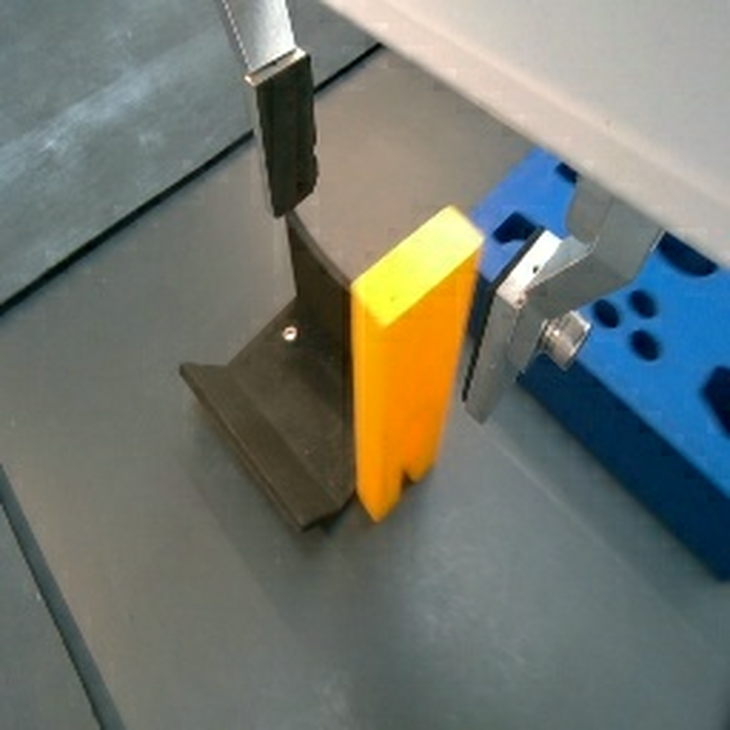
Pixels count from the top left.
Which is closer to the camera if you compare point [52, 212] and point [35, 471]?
point [35, 471]

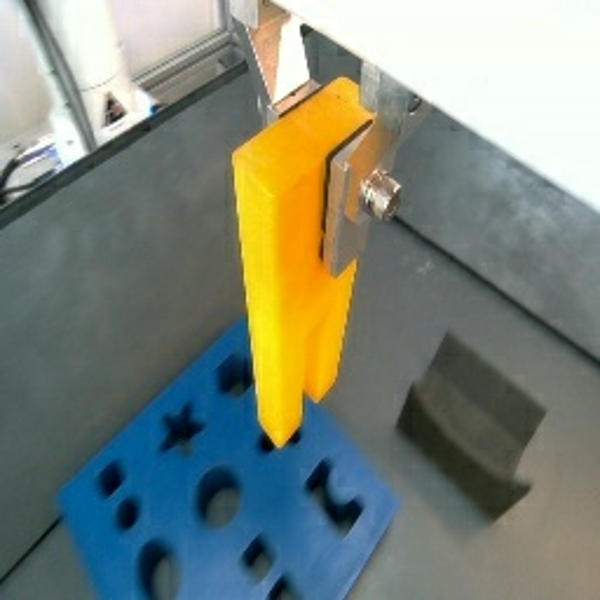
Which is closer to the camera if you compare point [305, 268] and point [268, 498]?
point [305, 268]

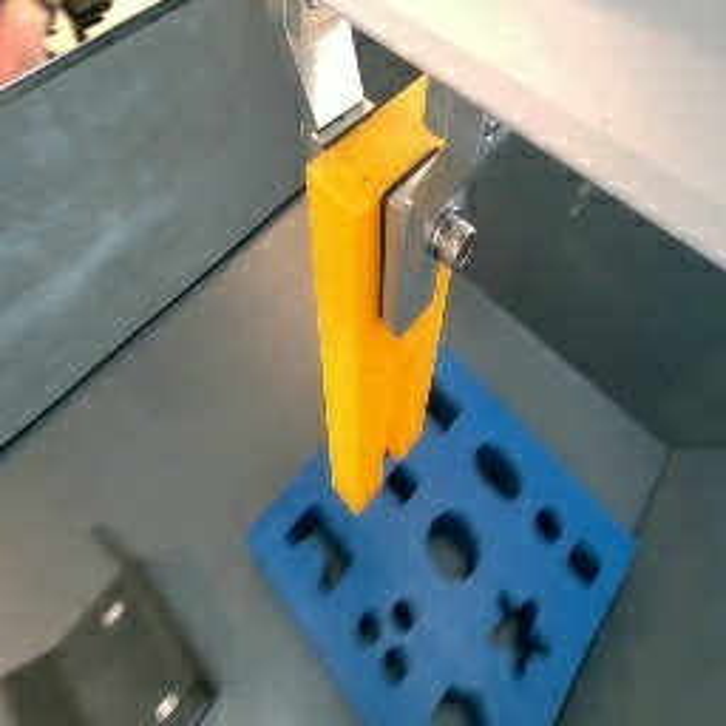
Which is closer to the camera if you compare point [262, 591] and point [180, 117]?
point [262, 591]

